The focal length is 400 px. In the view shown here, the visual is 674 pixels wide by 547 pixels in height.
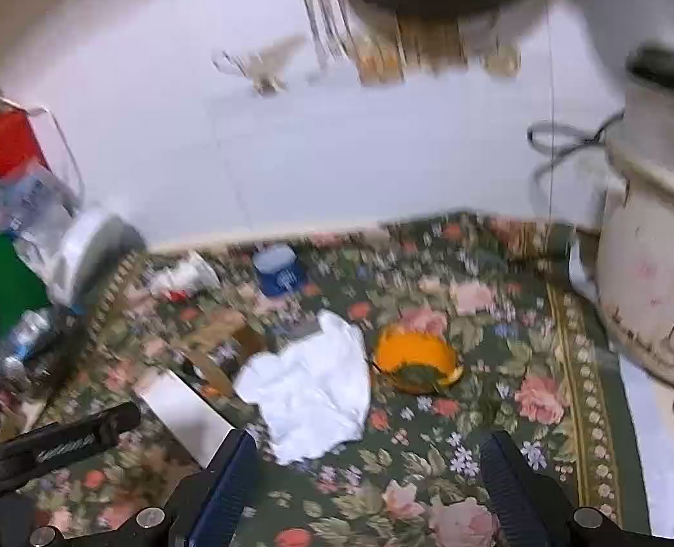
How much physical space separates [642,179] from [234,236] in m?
0.559

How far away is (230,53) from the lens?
0.446 meters

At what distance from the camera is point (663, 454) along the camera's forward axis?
0.743 ft

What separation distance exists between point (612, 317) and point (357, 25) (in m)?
0.416

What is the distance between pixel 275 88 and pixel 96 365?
47.0 centimetres

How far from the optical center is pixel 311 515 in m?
0.279

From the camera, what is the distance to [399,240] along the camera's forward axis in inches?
21.16

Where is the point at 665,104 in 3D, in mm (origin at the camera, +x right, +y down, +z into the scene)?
(231, -137, 195)

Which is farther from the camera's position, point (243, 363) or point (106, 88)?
point (106, 88)

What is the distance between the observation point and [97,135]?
22.23 inches

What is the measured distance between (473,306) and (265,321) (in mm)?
256

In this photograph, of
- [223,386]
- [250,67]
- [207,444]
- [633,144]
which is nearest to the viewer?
[633,144]

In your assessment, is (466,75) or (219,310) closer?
(466,75)

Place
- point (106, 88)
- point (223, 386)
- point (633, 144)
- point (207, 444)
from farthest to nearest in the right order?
point (106, 88)
point (223, 386)
point (207, 444)
point (633, 144)

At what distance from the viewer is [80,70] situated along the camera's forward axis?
48.9 cm

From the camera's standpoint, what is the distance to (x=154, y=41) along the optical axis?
1.467ft

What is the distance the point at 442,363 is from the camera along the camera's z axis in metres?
0.342

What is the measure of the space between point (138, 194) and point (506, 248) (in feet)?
1.938

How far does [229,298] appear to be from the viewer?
56.3cm

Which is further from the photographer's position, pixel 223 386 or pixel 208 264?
pixel 208 264

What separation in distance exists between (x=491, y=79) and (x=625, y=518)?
45.5 cm

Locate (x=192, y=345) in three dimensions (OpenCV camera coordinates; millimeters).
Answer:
(-145, 68, 372)

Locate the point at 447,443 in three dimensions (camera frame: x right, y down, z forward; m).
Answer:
(0.094, 0.144, 0.305)
